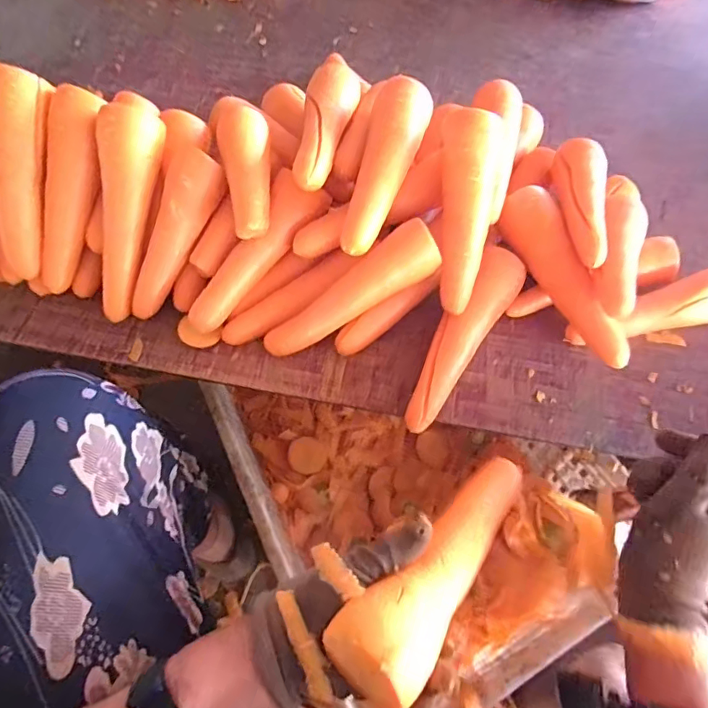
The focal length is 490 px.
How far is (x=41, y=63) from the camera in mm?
737

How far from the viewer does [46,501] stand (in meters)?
0.34

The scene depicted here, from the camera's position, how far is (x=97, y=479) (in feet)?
1.19

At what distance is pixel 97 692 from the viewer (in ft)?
1.07

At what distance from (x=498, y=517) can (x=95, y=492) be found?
11.94 inches

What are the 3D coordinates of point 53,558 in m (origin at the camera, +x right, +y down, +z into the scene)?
(-0.204, 0.139, 0.335)

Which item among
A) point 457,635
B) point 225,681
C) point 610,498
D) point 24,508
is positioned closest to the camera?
point 225,681

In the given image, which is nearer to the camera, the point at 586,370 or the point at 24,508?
the point at 24,508

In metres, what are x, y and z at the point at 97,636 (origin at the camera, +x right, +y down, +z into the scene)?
(-0.174, 0.192, 0.335)

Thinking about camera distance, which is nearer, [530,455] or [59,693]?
[59,693]

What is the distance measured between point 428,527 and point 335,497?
1.128 ft

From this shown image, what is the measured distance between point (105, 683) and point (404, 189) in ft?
1.59

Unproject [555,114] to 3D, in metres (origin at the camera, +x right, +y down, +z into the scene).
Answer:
(0.287, -0.341, 0.702)

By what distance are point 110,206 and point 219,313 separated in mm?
152

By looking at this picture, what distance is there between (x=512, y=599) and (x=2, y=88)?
758mm

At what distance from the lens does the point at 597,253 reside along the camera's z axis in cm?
45.2

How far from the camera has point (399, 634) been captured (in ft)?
0.94

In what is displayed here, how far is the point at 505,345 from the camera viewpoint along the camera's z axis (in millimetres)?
522

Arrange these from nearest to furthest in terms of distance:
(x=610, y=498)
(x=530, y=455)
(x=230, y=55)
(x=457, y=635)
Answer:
(x=610, y=498), (x=457, y=635), (x=530, y=455), (x=230, y=55)

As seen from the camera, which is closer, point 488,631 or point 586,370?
point 586,370

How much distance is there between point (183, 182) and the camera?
0.49 m

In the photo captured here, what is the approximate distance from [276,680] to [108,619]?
128 millimetres

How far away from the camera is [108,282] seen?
0.51m
